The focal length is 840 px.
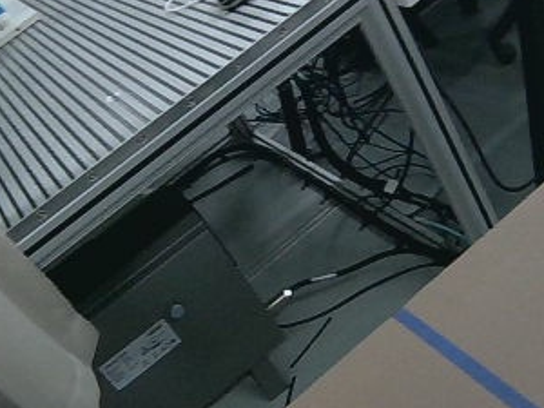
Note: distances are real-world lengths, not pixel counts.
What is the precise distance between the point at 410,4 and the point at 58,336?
2.174 feet

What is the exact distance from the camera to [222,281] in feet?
4.794

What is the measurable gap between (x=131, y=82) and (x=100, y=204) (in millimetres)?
235

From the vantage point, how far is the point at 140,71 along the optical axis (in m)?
1.249

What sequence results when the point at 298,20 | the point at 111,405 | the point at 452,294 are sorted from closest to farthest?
the point at 452,294
the point at 298,20
the point at 111,405

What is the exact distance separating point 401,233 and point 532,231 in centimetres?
119.1

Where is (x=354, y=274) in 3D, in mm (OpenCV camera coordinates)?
(175, 150, 1788)

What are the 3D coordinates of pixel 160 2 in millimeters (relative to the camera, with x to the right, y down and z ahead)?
(-193, -348, 1451)

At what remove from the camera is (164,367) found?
1.471 meters

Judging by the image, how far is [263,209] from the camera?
2147 mm

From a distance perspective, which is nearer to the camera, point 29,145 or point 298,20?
point 298,20

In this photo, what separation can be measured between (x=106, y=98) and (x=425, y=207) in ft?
2.529

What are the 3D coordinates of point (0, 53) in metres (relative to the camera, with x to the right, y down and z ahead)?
(-0.550, -0.306, 1.701)

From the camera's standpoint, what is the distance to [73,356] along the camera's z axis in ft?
3.612

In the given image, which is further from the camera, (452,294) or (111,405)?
(111,405)

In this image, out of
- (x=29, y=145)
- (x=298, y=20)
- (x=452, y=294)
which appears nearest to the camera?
(x=452, y=294)

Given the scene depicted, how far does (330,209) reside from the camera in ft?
6.561

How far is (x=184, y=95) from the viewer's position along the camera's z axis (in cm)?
110.7

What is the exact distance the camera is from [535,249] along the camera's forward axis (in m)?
0.549

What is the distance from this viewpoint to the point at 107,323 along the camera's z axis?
55.06 inches

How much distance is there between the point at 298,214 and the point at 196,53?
0.903 meters

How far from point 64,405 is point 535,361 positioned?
28.12 inches
